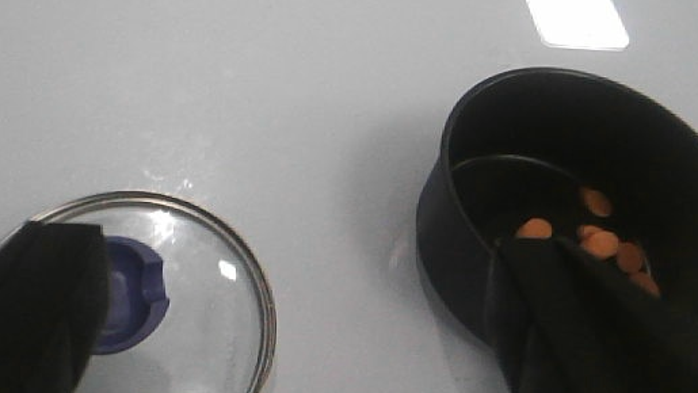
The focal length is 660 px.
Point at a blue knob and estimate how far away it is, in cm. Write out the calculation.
Location: (134, 293)
Opposite edges: (128, 348), (140, 243)
Size in the image = √((140 − 128)² + (348 − 243)²) = 106 px
Actual size ≈ 5.2 cm
Depth = focal length × actual size / size in the image = 660 × 5.2 / 106 = 32.4 cm
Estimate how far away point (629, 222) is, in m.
0.433
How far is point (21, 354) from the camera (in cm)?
6.5
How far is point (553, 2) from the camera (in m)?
0.596
